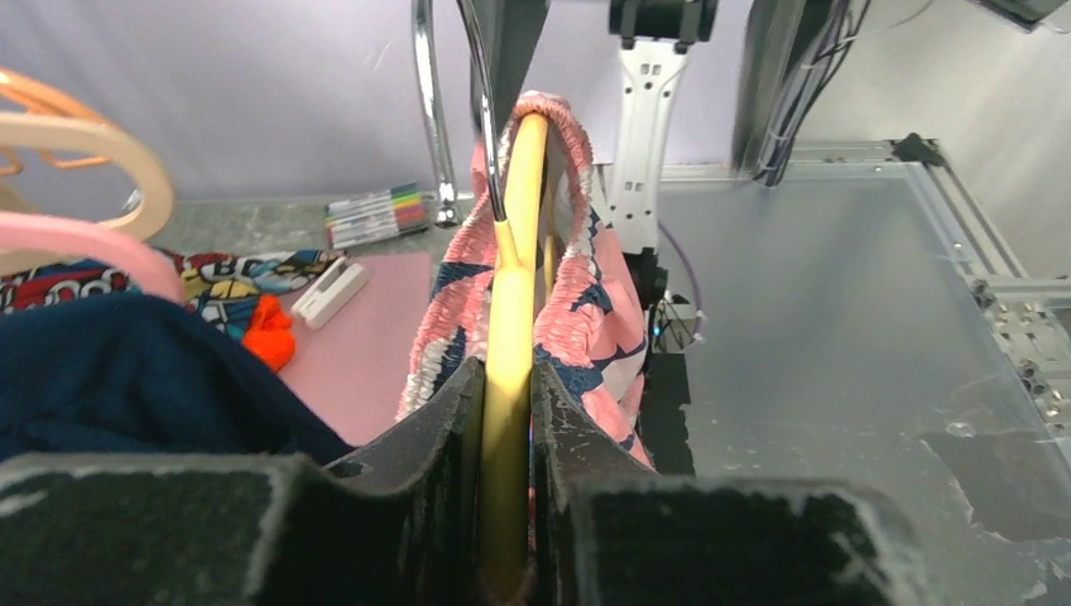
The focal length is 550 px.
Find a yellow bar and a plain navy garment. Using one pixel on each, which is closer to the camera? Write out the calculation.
Yellow bar: pixel (507, 407), depth ~ 12.3 cm
Plain navy garment: pixel (128, 379), depth ~ 22.0 cm
Compare the depths: 12.3 < 22.0
Answer: yellow bar
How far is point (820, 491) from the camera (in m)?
0.03
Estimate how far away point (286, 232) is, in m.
0.80
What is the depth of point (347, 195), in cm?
88.3
